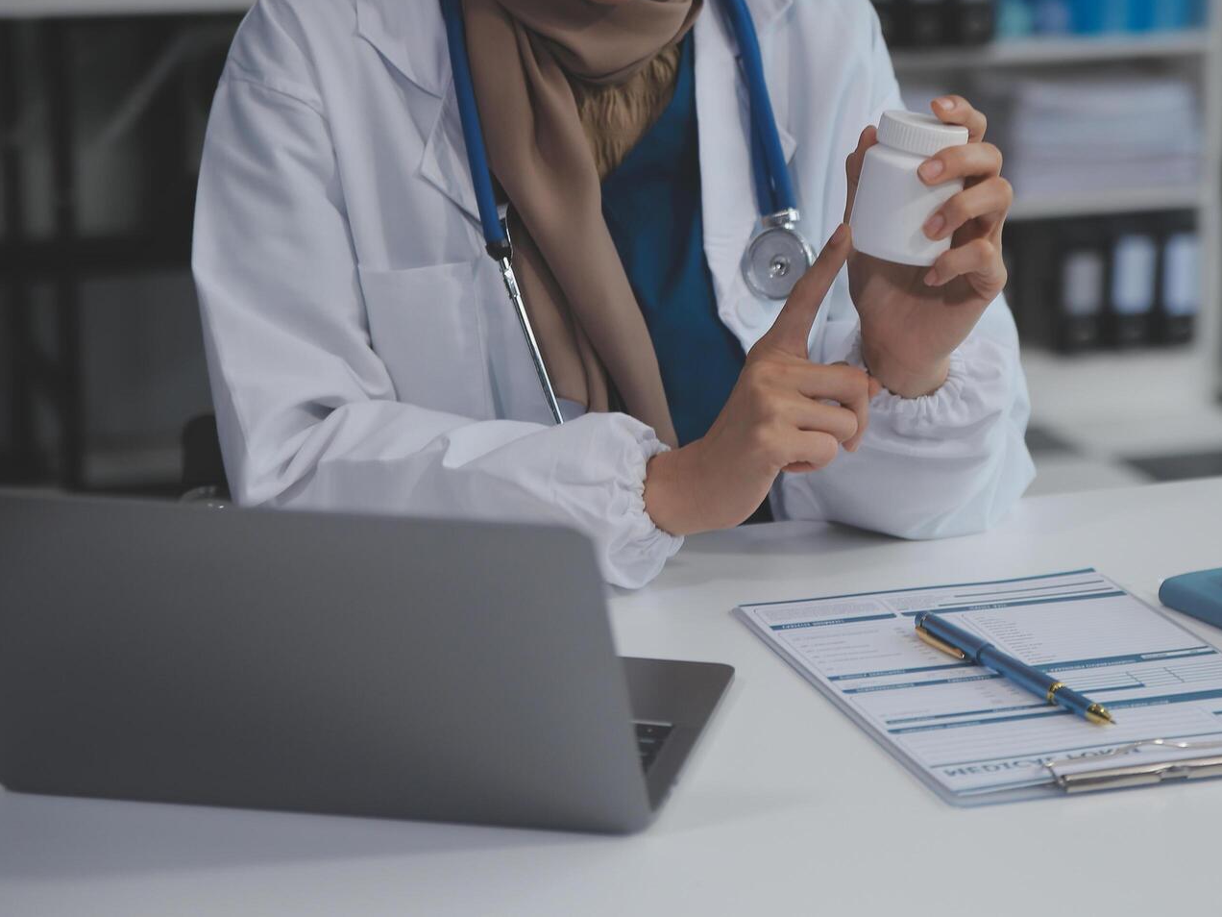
Prompt: Estimate depth: the blue pen @ 1004,666. Answer in m.
Response: 1.5m

Prompt: length the white pill bottle @ 902,189 please
Answer in m.
Response: 0.1m

Prompt: Say the depth of the medical form @ 1014,722. Answer in m.
Response: 1.4m

